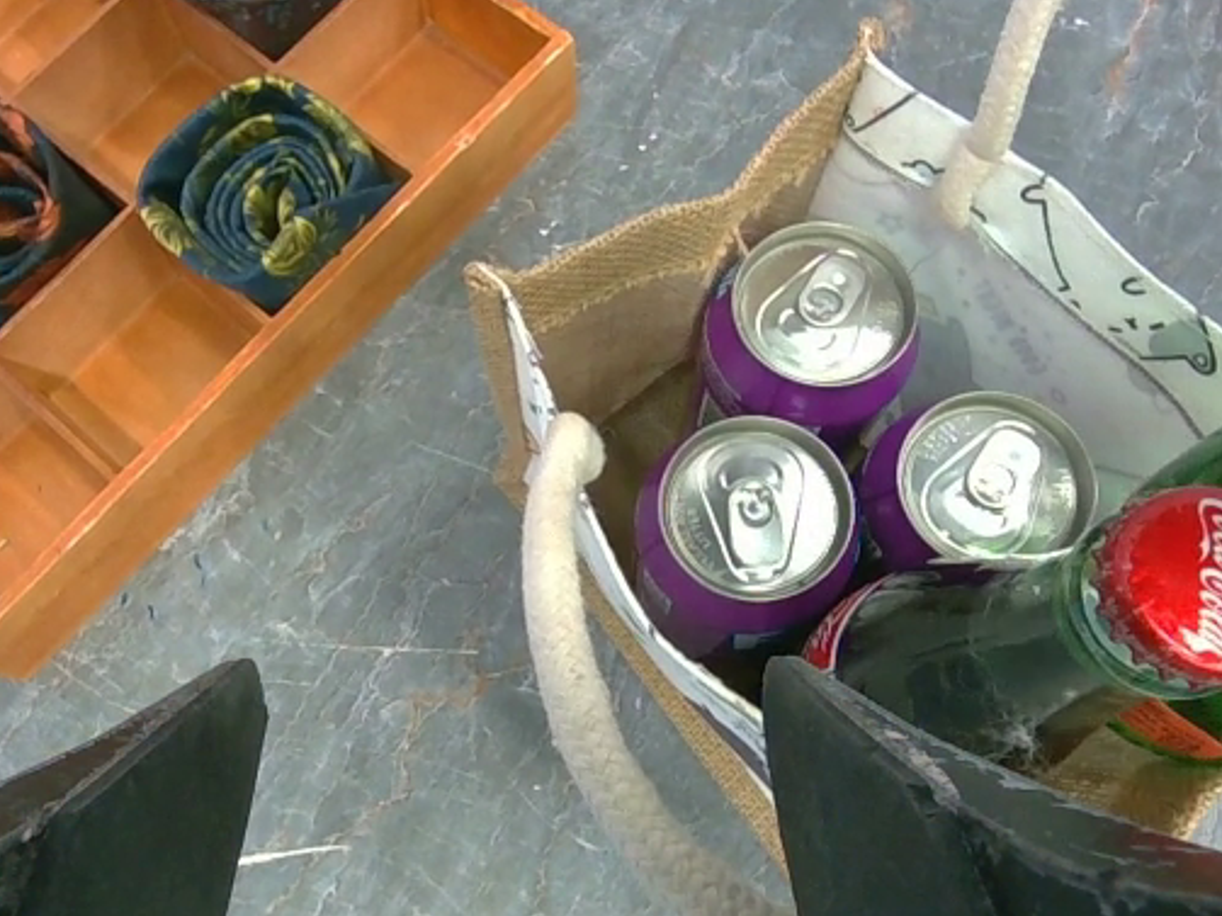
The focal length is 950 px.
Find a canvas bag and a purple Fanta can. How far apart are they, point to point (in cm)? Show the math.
Canvas bag: at (1038, 307), depth ≈ 26.7 cm
Purple Fanta can: at (747, 550), depth ≈ 26.1 cm
Offset in the image plane ≈ 10.9 cm
Depth offset = 26.7 - 26.1 = 0.6 cm
Straight-line distance = sqrt(offset in the image plane^2 + depth offset^2) = sqrt(10.9^2 + 0.6^2) = 10.9 cm
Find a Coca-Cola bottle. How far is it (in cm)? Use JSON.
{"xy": [1164, 606], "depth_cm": 12.3}
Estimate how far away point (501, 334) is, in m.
0.259
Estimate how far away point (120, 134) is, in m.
0.445
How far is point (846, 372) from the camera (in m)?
0.274
